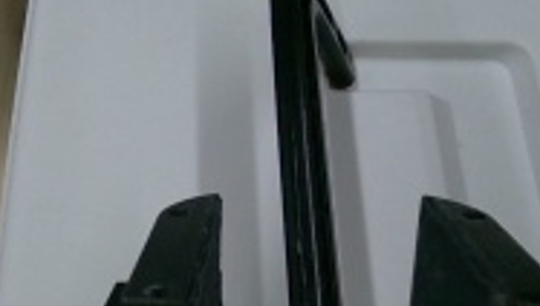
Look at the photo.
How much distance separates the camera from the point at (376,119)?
17.7 cm
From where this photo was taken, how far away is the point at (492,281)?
7.5 cm
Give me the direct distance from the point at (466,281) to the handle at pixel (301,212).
5.1 cm
